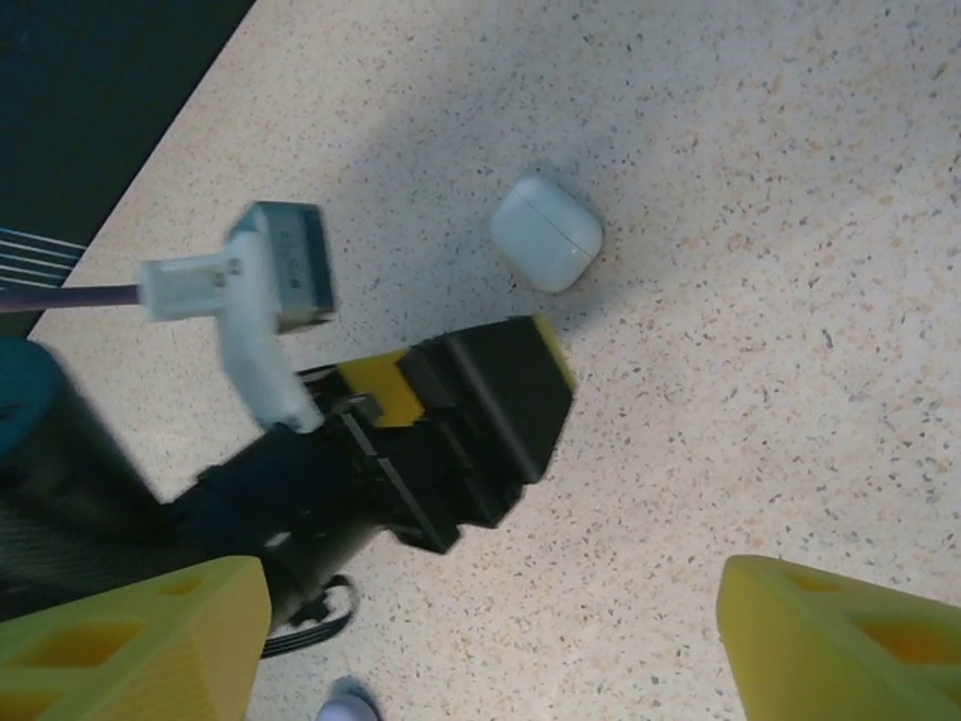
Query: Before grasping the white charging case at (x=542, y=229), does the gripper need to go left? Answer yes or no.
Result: no
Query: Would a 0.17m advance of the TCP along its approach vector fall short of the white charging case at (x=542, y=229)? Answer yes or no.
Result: yes
